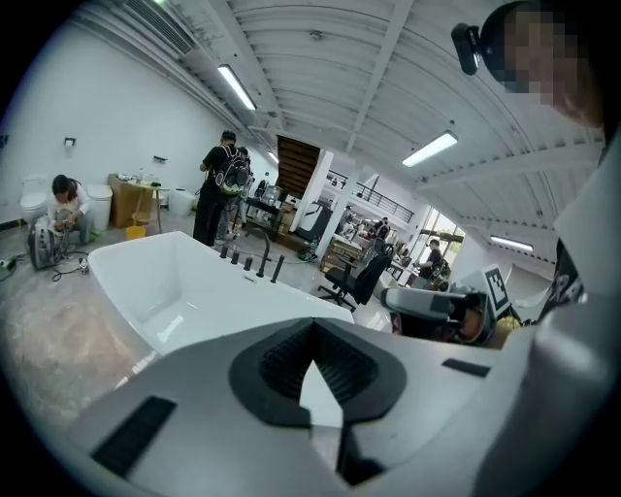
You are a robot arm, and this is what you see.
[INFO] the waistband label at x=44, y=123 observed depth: no waistband label visible
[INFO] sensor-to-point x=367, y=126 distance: 1.9 m
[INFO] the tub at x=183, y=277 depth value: 0.9 m
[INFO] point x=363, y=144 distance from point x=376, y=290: 2.9 m
